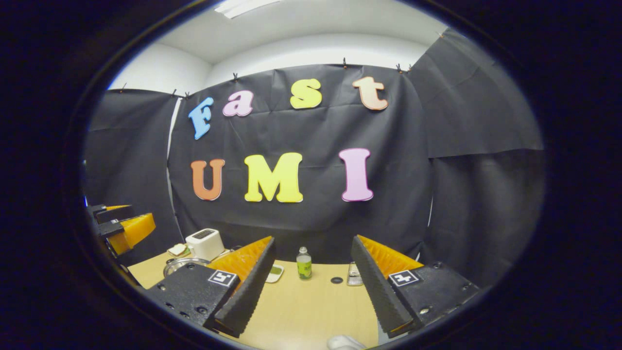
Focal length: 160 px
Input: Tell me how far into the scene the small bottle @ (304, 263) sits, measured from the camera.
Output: About 52.8 centimetres.
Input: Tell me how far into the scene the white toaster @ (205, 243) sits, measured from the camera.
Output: About 59.0 centimetres.
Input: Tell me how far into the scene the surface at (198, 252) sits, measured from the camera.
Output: About 53.1 centimetres.
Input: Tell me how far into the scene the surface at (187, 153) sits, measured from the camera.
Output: About 83.2 centimetres.
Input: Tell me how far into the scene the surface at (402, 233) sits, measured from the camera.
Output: About 74.6 centimetres.
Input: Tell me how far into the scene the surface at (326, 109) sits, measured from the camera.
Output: About 82.2 centimetres.
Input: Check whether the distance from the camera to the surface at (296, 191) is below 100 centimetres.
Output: Yep.
